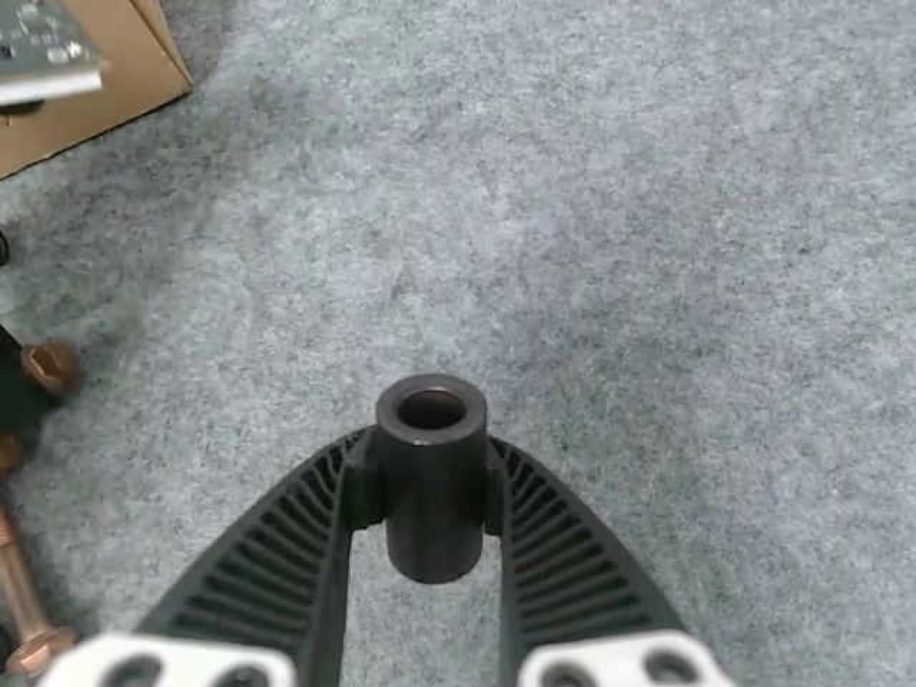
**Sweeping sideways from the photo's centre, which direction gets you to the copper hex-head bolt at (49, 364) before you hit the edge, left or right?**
left

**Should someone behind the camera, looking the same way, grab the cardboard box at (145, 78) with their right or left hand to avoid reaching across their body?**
left

